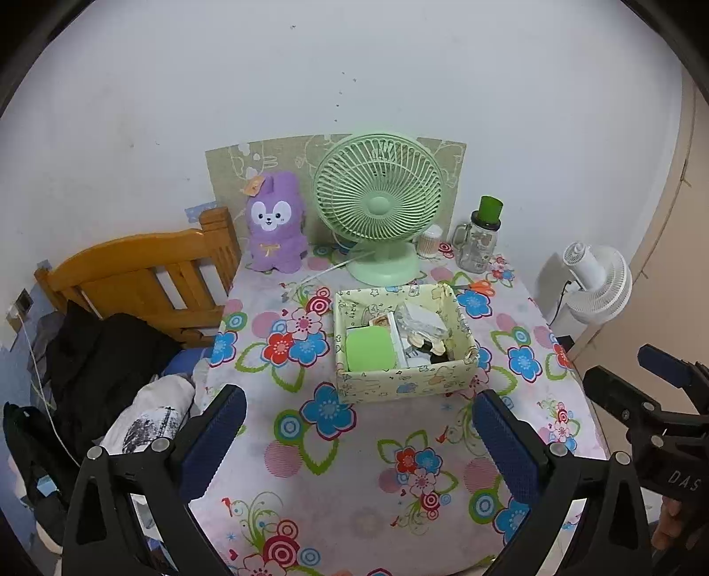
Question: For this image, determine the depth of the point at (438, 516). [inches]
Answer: It's roughly 11.0in from the lens.

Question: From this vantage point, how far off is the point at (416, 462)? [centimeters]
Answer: Its depth is about 33.8cm.

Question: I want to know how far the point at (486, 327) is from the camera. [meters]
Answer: The depth is 0.508m.

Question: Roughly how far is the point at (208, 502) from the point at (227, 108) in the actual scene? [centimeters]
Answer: Estimated: 70.8cm.

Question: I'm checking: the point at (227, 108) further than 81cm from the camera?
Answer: no

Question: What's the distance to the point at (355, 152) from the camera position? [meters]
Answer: 0.349m or so.

